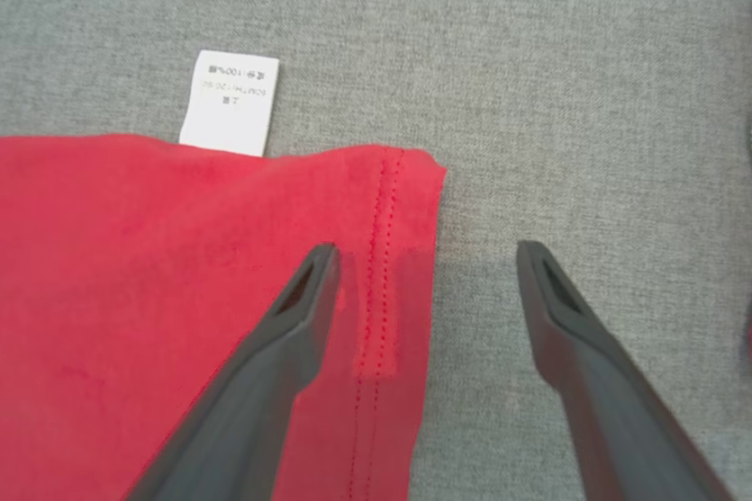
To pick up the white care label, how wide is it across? Best guess: 2.6 centimetres.
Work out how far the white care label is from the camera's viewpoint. Roughly 13.7 centimetres from the viewpoint.
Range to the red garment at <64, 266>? About 12.6 centimetres from the camera.
